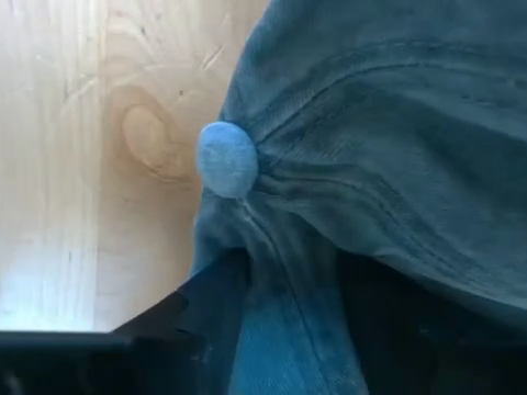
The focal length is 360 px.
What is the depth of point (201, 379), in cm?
6.6
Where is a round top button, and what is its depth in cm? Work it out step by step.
Location: (226, 153)
Endpoints: (227, 123), (227, 196)
Span in pixels = 196 - 123 = 73 px
True span ~ 1.7 cm
Depth = focal length * true span / span in pixels = 360 * 1.7 / 73 = 8.4 cm
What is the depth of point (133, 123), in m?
0.082
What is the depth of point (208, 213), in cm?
9.3
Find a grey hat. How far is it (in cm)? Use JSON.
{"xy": [396, 147], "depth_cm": 8.0}
